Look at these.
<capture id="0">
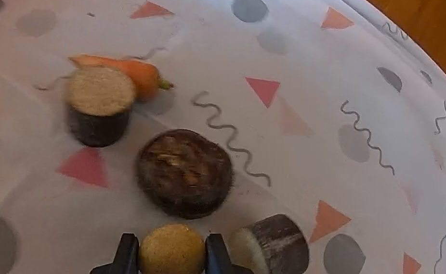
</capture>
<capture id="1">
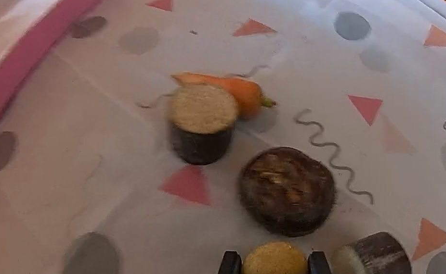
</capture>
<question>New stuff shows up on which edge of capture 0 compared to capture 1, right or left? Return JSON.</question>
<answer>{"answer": "right"}</answer>
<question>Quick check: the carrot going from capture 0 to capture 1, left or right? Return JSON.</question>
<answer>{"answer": "right"}</answer>
